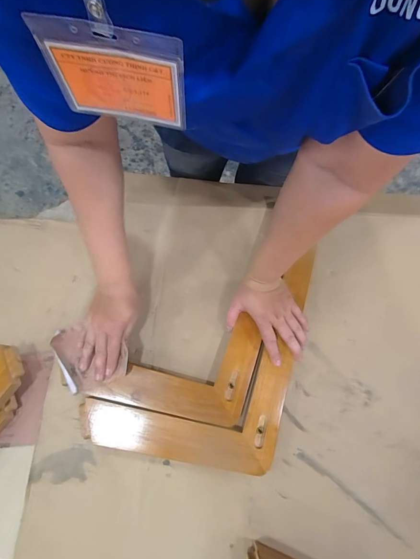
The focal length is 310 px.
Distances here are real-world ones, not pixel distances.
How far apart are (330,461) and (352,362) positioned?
163 millimetres

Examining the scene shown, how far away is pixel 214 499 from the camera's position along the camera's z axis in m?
0.489

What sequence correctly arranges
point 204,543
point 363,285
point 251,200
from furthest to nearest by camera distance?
point 251,200
point 363,285
point 204,543

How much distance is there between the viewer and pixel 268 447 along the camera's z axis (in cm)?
49.0

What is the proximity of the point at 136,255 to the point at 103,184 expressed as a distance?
0.189 meters

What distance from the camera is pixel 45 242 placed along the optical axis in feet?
2.088

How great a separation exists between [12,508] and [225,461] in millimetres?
338

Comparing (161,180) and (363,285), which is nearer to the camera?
(363,285)

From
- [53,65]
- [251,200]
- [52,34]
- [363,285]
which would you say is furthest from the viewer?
[251,200]

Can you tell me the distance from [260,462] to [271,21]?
1.720 feet

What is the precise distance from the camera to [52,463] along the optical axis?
0.500 m

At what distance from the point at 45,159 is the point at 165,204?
1036mm

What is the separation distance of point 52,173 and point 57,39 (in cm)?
132.5

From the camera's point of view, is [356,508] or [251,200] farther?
[251,200]

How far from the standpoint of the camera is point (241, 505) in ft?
1.593

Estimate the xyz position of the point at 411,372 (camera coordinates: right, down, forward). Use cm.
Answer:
(34.5, 15.9, 54.4)

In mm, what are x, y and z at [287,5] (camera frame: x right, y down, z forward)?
(42, -148, 167)

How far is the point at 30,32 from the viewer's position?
0.204m

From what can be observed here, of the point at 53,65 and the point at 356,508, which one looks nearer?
the point at 53,65

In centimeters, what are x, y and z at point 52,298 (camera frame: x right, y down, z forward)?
(-29.9, 3.6, 59.3)

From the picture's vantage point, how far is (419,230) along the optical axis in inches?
24.43

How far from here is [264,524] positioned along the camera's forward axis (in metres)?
0.483

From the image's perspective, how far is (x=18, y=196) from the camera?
4.501 feet
